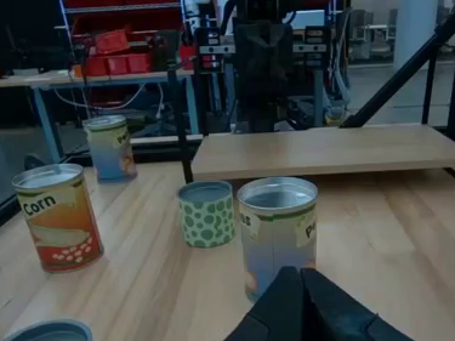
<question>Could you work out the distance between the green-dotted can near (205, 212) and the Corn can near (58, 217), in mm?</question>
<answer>~150 mm.</answer>
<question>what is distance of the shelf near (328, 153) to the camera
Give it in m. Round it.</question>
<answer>~0.60 m.</answer>
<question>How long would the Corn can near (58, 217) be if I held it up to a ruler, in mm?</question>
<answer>~114 mm.</answer>
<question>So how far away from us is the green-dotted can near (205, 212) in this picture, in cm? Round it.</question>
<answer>~44 cm.</answer>
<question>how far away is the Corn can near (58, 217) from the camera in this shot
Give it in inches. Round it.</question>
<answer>~16 in.</answer>
